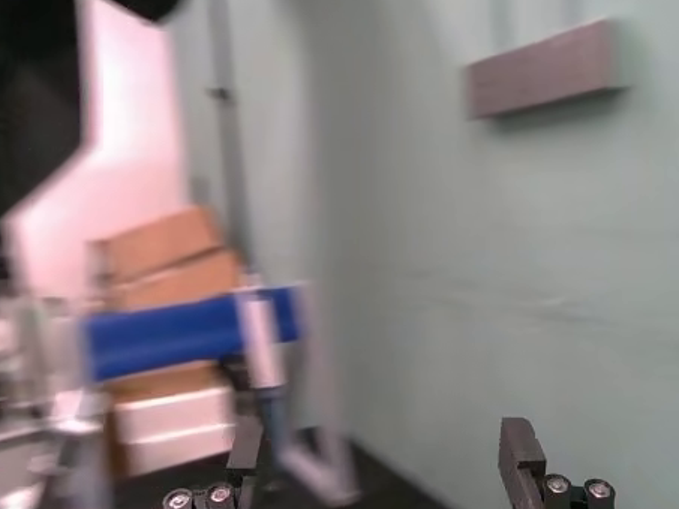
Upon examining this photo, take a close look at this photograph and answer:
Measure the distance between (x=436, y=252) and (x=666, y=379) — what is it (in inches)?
18.39

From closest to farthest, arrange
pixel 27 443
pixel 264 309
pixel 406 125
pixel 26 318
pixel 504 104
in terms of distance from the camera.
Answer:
pixel 264 309, pixel 504 104, pixel 406 125, pixel 27 443, pixel 26 318

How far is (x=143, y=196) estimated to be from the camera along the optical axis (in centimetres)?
266.6

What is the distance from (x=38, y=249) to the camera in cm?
251.2

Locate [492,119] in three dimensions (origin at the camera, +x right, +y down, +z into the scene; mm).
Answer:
(243, -216, 927)

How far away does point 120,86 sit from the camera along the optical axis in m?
2.573

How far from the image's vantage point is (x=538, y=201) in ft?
2.859

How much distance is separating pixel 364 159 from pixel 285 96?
0.444 metres

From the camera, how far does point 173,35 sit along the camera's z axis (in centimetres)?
255.6

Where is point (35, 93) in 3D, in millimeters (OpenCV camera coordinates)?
(-653, -347, 1257)

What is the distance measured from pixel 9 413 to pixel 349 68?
108.6 cm

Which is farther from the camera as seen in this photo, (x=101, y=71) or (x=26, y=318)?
(x=101, y=71)

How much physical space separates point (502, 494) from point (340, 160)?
782mm

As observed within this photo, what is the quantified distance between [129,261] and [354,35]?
3.387 ft

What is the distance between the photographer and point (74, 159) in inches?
50.54

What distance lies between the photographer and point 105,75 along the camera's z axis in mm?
2546

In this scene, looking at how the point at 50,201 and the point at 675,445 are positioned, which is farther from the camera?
the point at 50,201

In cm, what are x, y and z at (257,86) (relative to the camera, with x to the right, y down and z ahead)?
(-24.9, -51.2, 177.4)

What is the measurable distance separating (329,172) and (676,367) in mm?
917

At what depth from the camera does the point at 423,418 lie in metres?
1.237

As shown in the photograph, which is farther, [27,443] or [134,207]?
[134,207]

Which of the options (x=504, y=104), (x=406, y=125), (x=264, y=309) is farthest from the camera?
(x=406, y=125)

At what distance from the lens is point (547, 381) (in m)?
0.908
